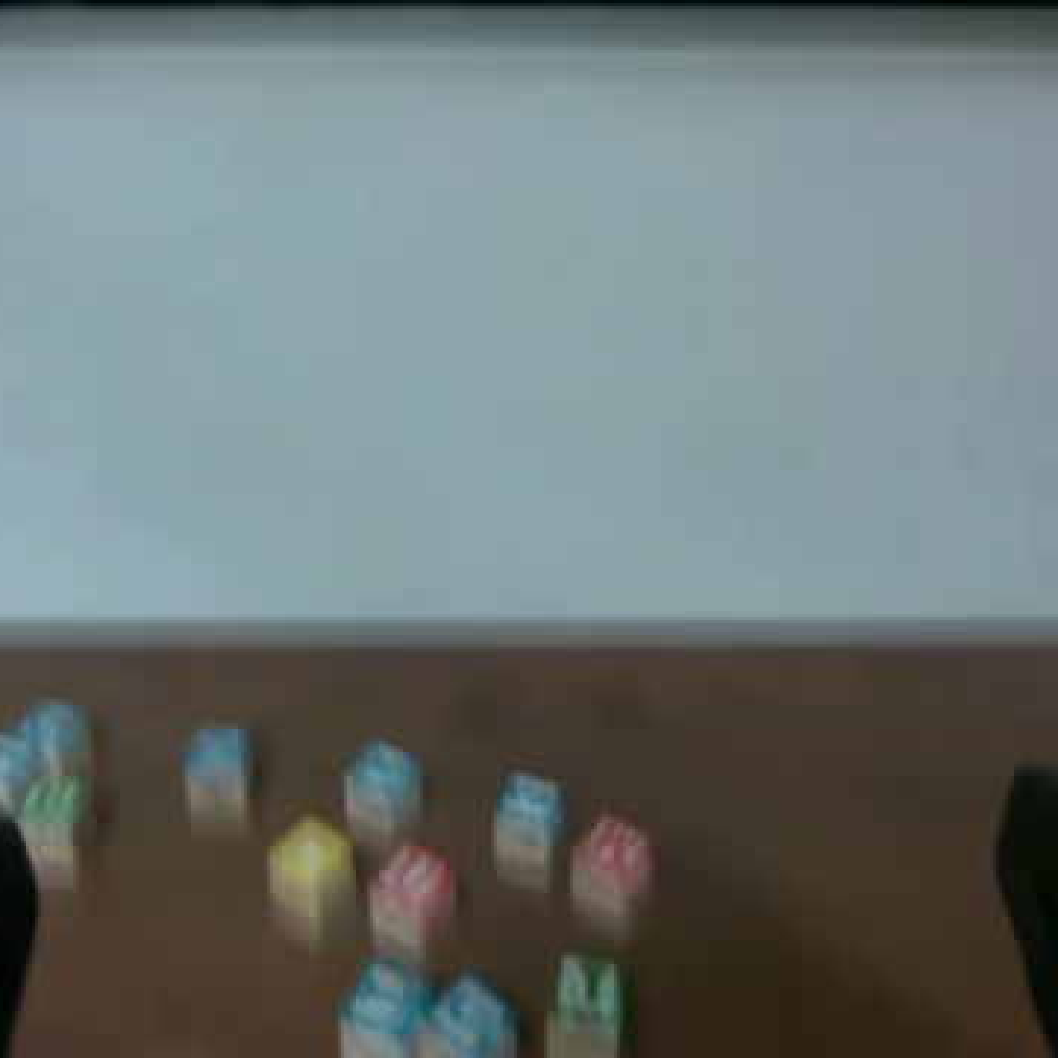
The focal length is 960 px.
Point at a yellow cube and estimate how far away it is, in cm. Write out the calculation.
Pixel: (310, 856)
Edge pixels: (312, 818), (312, 938)
Apparent size = 938 − 818 = 120 px
Real size ≈ 5.6 cm
Depth = focal length × real size ÷ apparent size = 960 × 5.6 ÷ 120 = 44.8 cm
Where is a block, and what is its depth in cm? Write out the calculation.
Pixel: (389, 1000)
Edge pixels: (345, 1008), (424, 1008)
Apparent size = 424 − 345 = 79 px
Real size ≈ 3.3 cm
Depth = focal length × real size ÷ apparent size = 960 × 3.3 ÷ 79 = 40.1 cm
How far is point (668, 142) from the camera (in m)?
0.525
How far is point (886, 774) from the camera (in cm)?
55.8
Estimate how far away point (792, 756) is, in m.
0.569
